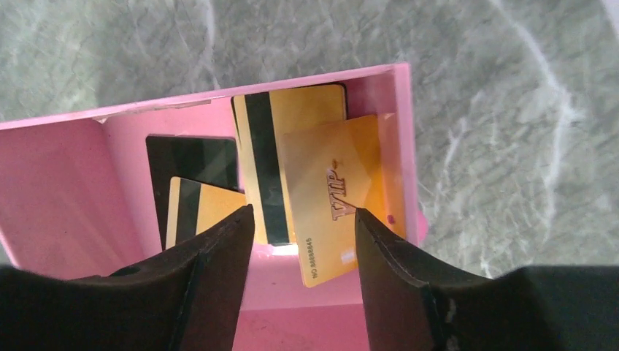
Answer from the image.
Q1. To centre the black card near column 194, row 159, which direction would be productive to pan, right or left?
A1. left

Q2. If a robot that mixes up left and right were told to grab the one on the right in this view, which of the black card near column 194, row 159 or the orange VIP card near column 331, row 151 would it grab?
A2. the black card

